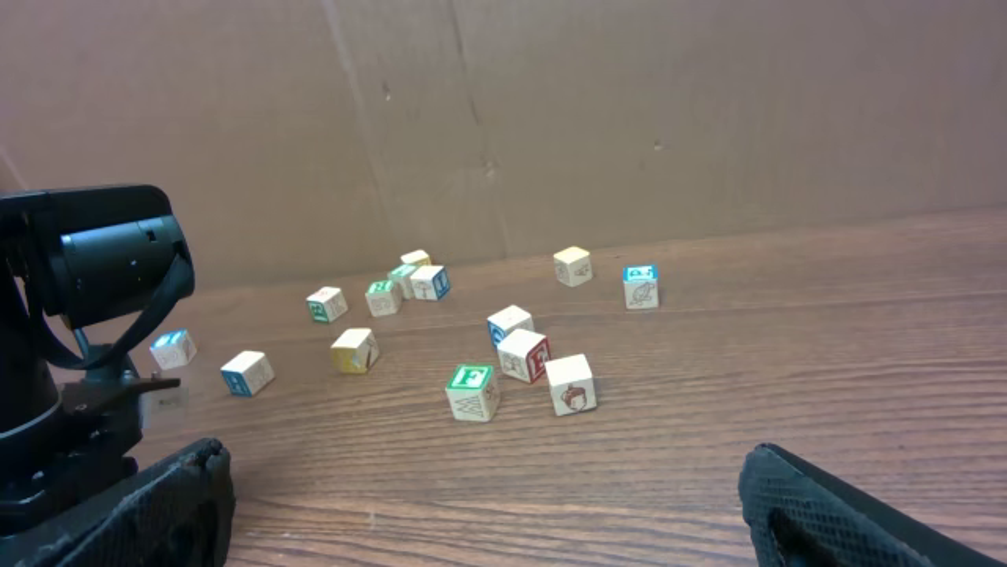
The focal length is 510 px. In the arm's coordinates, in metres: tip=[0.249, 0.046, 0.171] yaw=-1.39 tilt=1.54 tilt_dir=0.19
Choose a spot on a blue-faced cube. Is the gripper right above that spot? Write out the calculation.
Blue-faced cube: at (638, 274)
Spot straight below the gripper: below the image
Error right in the image ≈ 0.097 m
Error up in the image ≈ 0.363 m
Image right, in the arm's axes = (cos(yaw), sin(yaw)) = (cos(-1.39), sin(-1.39)) = (0.180, -0.984)
Image up, in the arm's axes = (-sin(yaw), cos(yaw)) = (0.984, 0.180)
Move = error right × image right + error up × image up = 0.097 × (0.180, -0.984) + 0.363 × (0.984, 0.180) = (0.375, -0.030) m
Target = tip + move = (0.249, 0.046) + (0.375, -0.030) = (0.624, 0.016) m
Length of the move = √(0.375² + (-0.030)²) = 0.376 m
Lined up (within 0.02 m)? 0.376 ≥ 0.02, so no
